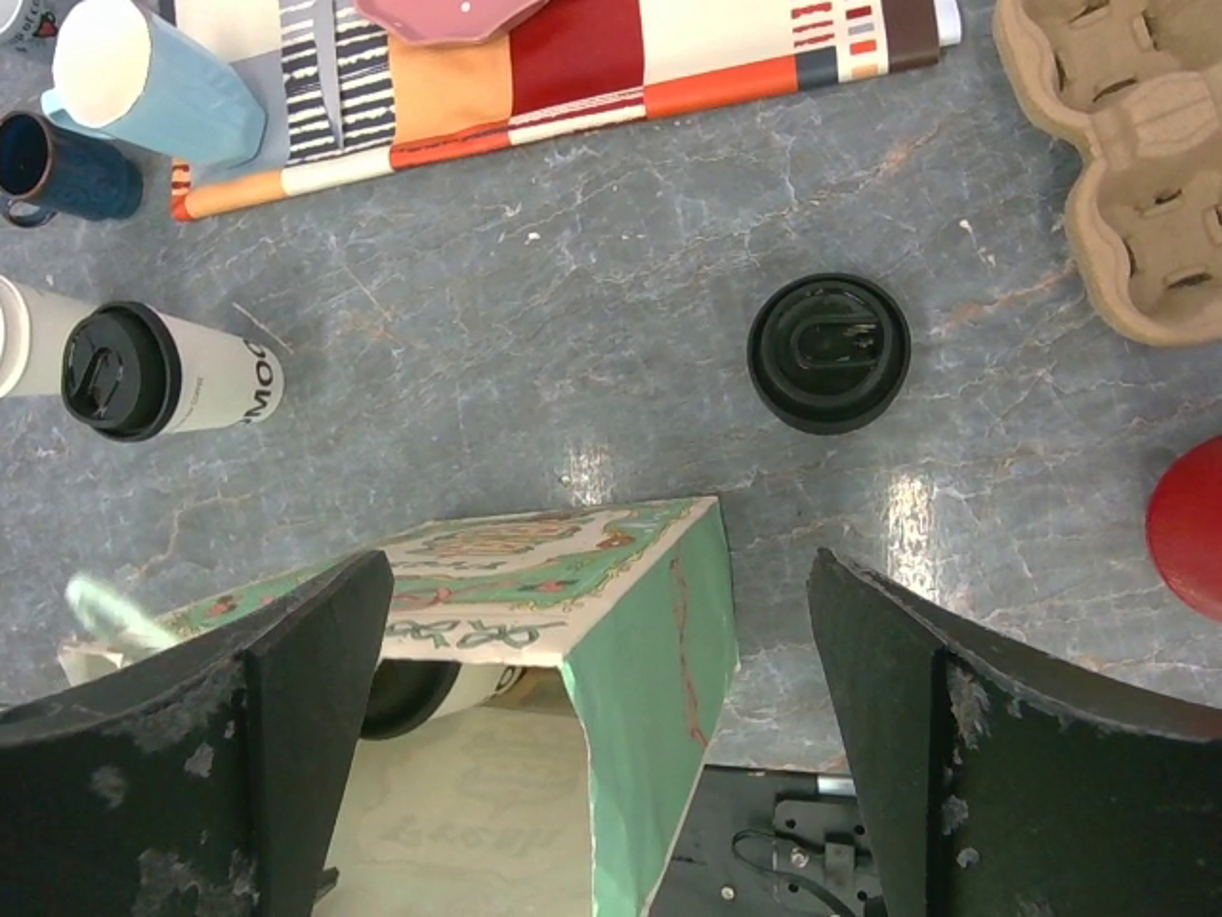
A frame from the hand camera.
To fit around the cup near (x=149, y=373), the fingers should spread 77 mm.
To fit around the black lid near (x=829, y=344), the fingers should spread 86 mm.
Looking at the light blue mug near (x=142, y=85) and the navy mug near (x=58, y=170), the camera sits closer to the light blue mug.
By my estimate, the cup near (x=149, y=373) is 452 mm from the camera.
